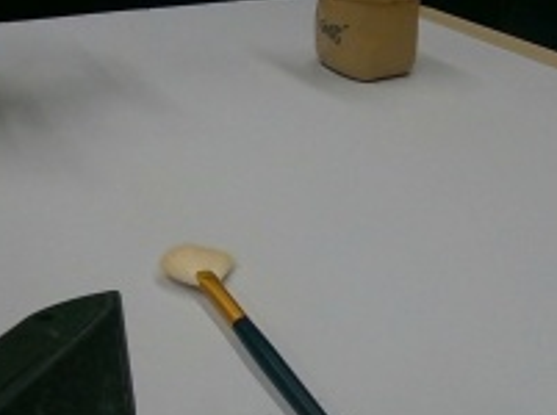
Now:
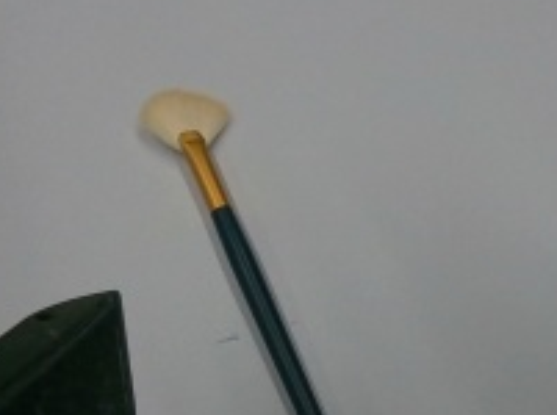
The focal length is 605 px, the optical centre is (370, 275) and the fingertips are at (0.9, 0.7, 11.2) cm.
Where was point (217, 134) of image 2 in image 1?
[227, 273]
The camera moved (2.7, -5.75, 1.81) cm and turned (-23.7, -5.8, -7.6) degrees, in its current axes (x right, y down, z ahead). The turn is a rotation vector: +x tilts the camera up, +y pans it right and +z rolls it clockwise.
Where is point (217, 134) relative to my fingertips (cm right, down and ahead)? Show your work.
Match in image 1: (227, 273)
Lens distortion: small
Without the rotation = (227, 273) rotated by (23.7, 5.8, 7.6) degrees = (300, -7)
Parallax in y = -7 - 134 = -141 px
Pixels from centre = -7 - 275 = -282 px
Depth = (focal length * move down - pixels from centre * move ahead) / parallax = (605 * (-5.75) - (-282) * 1.81) / (-141) = (-3478.75 - (-510.42)) / (-141) = -2968.33 / (-141) = 21.1 cm
Right of the camera = (x - centre x) * depth / focal length = (217 - 370) * 21.1 / 605 = -5.3 cm
Down from the camera = (y - centre y) * depth / focal length = (134 - 275) * 21.1 / 605 = -4.9 cm
Offset = (right, down, depth) - fingertips = (-5.3, -4.9, 21.1) - (0.9, 0.7, 11.2) = (-6.2, -5.6, 9.9) cm
Between the fingers? no
